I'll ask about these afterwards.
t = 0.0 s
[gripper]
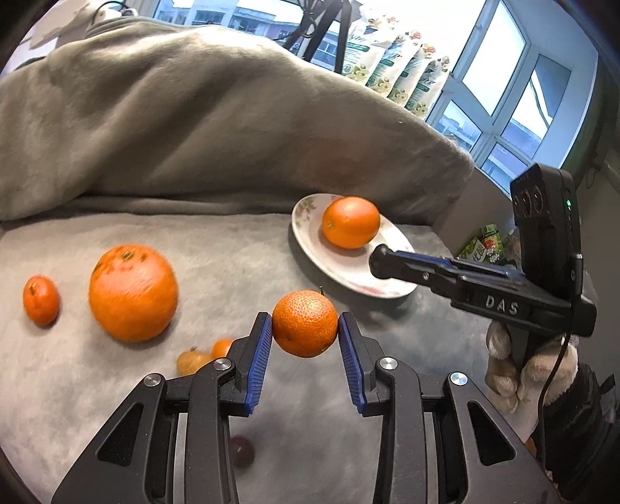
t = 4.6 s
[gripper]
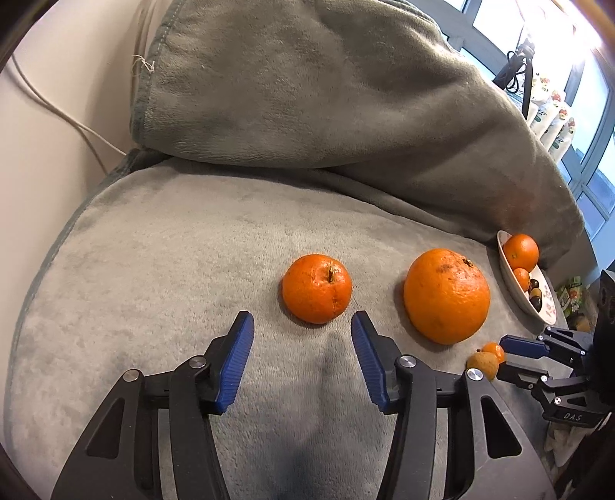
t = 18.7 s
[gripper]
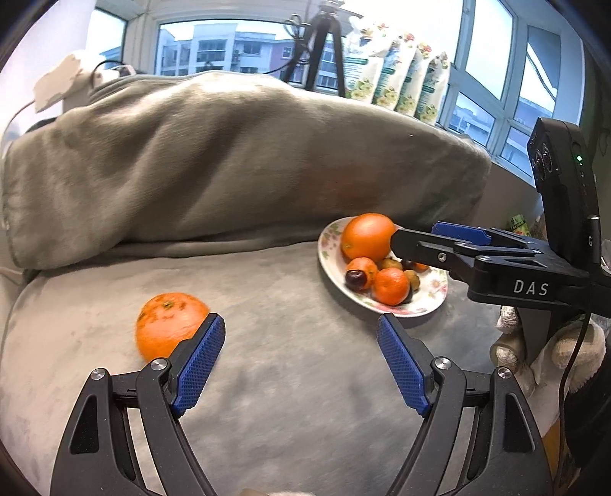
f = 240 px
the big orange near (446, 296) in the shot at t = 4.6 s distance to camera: 128mm
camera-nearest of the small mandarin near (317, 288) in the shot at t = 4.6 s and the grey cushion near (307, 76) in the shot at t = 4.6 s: the small mandarin
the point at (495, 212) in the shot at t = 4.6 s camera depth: 249mm
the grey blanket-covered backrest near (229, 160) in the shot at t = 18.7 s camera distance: 227mm
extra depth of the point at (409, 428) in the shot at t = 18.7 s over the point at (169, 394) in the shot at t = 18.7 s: 91mm
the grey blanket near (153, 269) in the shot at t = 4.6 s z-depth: 127mm
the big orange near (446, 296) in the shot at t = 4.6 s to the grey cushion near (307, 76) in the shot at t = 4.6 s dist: 192mm
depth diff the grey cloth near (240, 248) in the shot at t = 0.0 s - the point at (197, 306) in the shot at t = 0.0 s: 63mm
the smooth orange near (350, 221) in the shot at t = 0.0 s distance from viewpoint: 263mm
